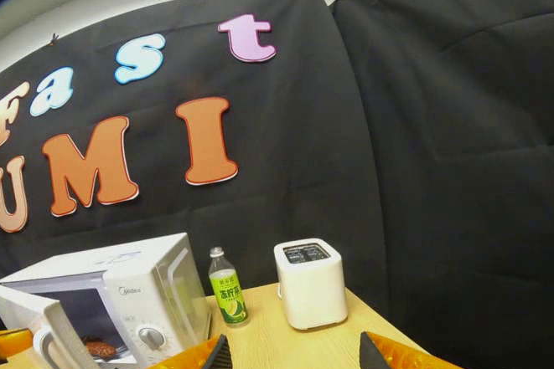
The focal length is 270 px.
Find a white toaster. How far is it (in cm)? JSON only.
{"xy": [311, 283], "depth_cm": 48.0}
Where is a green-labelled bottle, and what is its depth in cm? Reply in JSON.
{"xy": [226, 296], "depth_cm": 54.8}
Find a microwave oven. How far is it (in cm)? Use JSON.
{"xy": [119, 289], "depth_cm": 30.5}
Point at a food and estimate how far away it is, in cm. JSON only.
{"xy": [98, 346], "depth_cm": 37.1}
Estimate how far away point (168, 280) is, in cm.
36.9
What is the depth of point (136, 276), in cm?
30.8
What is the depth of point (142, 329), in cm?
31.6
